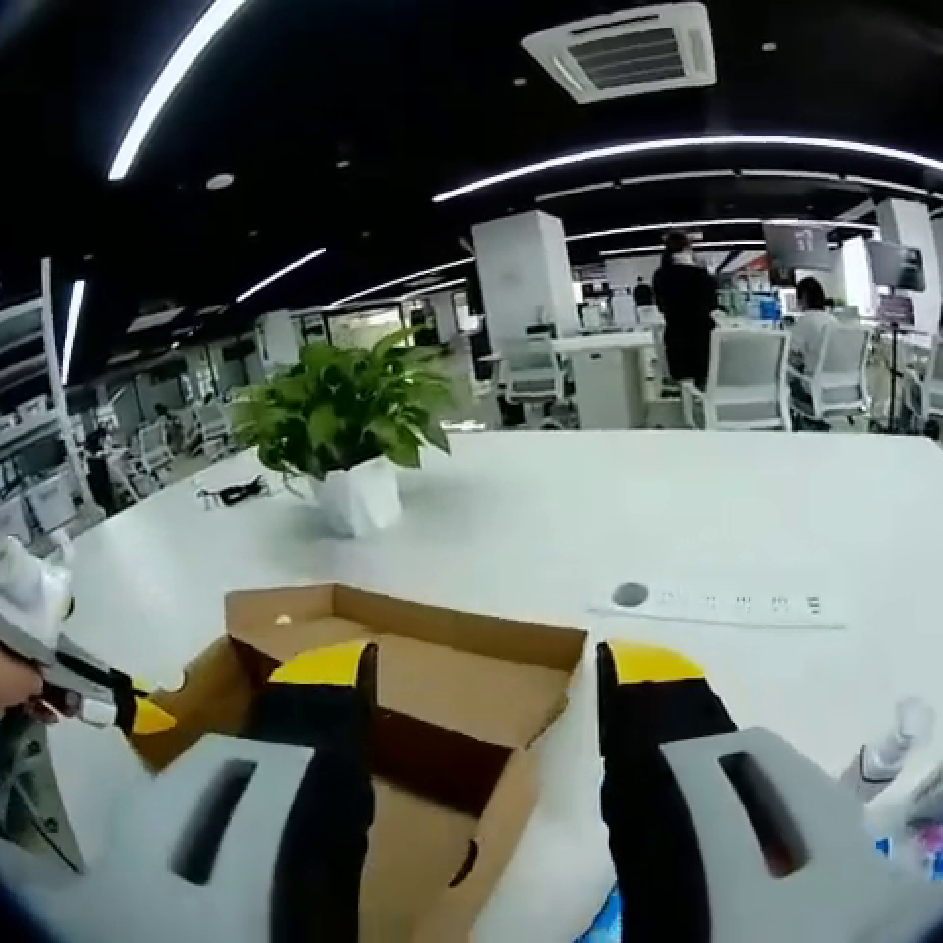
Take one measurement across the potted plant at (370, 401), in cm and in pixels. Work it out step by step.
Physical size ~ 27.5 cm
Edges: (302, 474), (420, 349)
Apparent size = sqrt((420 - 302)**2 + (474 - 349)**2) = 172 px
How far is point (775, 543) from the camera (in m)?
0.426
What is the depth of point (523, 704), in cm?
25.3
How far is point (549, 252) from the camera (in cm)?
492.9
